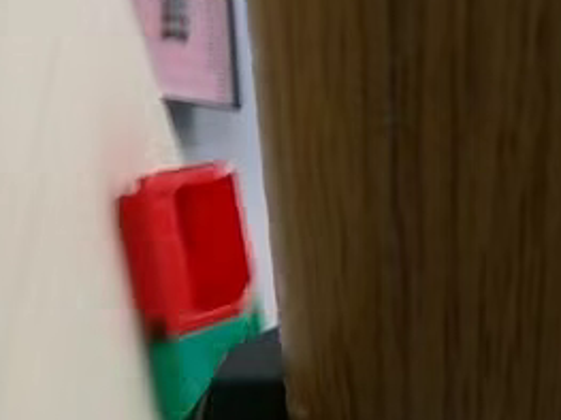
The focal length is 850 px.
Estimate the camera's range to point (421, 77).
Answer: 5.2 centimetres or so.
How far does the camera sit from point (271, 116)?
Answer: About 5.8 centimetres from the camera.
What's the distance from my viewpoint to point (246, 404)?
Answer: I'd estimate 7.3 centimetres.
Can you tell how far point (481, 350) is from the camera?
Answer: Point (481, 350) sits about 5.8 centimetres away.
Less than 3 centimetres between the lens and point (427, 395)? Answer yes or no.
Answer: no
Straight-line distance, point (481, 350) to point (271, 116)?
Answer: About 2.2 centimetres, straight-line.
